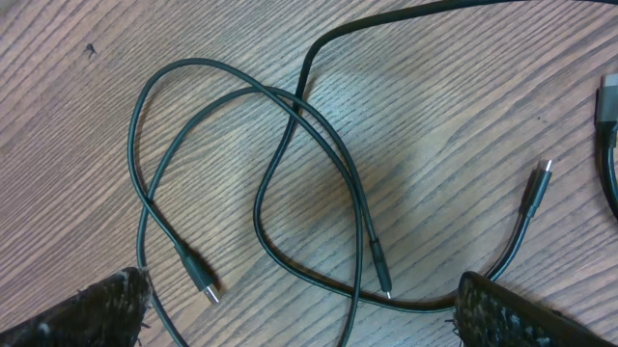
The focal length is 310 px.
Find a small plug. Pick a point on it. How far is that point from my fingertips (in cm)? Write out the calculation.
Where the fingertips would meet: at (305, 286), depth ~ 9.5 cm
Small plug: at (374, 244), depth ~ 20.4 cm
Ahead = object depth - fingertip depth = 20.4 - 9.5 = 10.9 cm
Right of the fingertips ~ 4.4 cm
Down from the fingertips ~ 1.2 cm
Straight-line distance = sqrt(ahead**2 + right**2 + down**2) = sqrt(10.9**2 + 4.4**2 + 1.2**2) = 11.8 cm
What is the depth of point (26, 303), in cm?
24.2
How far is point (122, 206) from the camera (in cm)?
22.8
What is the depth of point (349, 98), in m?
0.20
